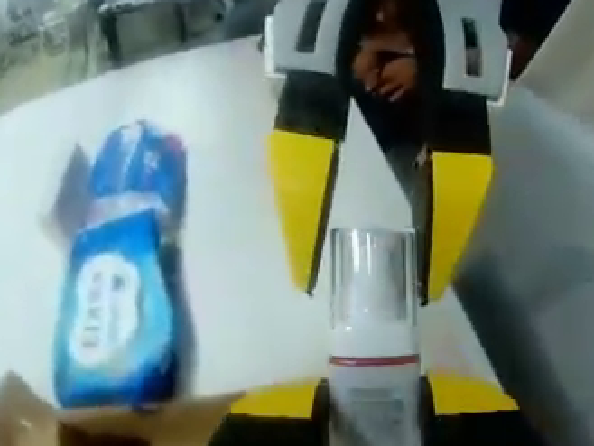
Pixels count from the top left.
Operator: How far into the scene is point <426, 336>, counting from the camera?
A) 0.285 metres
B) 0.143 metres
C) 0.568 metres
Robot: A)
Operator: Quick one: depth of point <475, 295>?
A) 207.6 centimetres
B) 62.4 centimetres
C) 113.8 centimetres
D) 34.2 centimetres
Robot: D)
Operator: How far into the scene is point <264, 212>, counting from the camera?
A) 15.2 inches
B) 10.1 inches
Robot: A)
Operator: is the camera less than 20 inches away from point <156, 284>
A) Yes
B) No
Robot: A)
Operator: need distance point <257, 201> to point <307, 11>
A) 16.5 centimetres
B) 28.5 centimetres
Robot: B)
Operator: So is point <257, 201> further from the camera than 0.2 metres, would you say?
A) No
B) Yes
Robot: B)
